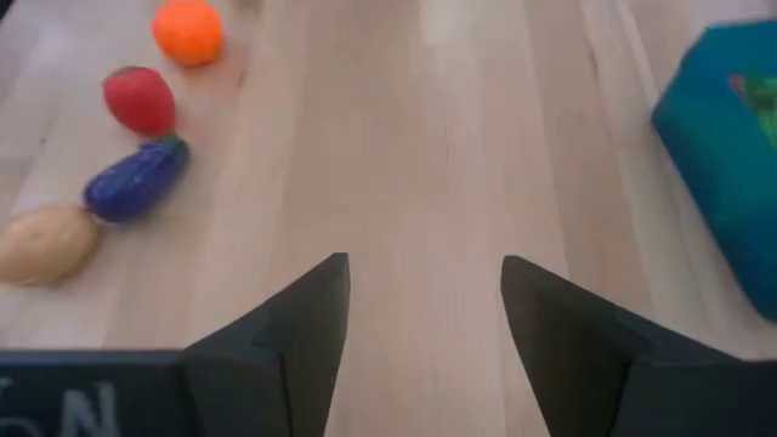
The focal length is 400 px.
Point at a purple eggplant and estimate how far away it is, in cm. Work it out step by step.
Location: (125, 189)
Edge pixels: (93, 213), (187, 148)
Apparent span = √((187 - 93)² + (213 - 148)²) = 114 px
Actual span ≈ 7.0 cm
Distance from the camera = focal length × actual span / apparent span = 400 × 7.0 / 114 = 24.6 cm
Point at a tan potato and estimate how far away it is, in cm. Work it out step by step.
Location: (50, 237)
Edge pixels: (49, 205), (49, 283)
Apparent span = 283 - 205 = 78 px
Actual span ≈ 4.7 cm
Distance from the camera = focal length × actual span / apparent span = 400 × 4.7 / 78 = 24.1 cm
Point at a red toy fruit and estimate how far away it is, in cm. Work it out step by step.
Location: (136, 90)
Edge pixels: (139, 67), (139, 132)
Apparent span = 132 - 67 = 65 px
Actual span ≈ 4.5 cm
Distance from the camera = focal length × actual span / apparent span = 400 × 4.5 / 65 = 27.7 cm
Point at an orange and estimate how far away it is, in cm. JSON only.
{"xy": [187, 23], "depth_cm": 30.1}
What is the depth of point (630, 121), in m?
0.298
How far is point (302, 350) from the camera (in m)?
0.064
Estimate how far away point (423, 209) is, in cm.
26.9
